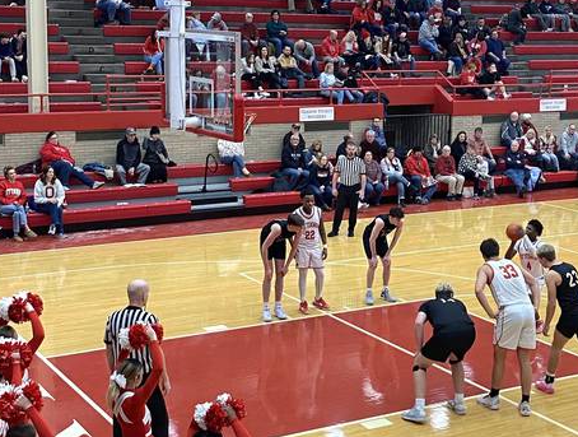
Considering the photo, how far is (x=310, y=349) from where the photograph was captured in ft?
38.1

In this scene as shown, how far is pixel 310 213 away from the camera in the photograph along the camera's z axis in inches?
488

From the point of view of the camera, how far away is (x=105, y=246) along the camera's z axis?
16.9 meters

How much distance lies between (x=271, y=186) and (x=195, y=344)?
983cm

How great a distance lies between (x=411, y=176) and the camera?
2183 cm

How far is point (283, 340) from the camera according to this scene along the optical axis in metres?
11.9

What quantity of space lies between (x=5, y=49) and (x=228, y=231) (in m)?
6.83

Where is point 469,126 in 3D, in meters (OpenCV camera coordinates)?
(4.64, -2.37, 24.81)

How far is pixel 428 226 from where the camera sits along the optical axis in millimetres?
19312

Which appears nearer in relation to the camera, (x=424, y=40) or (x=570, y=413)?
(x=570, y=413)

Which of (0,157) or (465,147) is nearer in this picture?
(0,157)

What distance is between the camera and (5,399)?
567 centimetres

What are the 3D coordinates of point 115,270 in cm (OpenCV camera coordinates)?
(-276, 83, 1512)

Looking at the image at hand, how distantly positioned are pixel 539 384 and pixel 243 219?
999 centimetres

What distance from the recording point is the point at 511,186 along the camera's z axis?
78.2 feet

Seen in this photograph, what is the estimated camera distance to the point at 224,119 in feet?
40.0

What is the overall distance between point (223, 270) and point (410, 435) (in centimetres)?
663

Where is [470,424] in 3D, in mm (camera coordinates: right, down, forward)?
(1770, 2013, 9548)

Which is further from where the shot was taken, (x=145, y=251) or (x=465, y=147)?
(x=465, y=147)

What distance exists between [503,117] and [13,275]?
598 inches

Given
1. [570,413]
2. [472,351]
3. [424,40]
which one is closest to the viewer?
[570,413]

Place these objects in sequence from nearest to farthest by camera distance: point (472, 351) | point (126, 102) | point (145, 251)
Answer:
1. point (472, 351)
2. point (145, 251)
3. point (126, 102)

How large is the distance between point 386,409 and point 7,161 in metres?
11.7
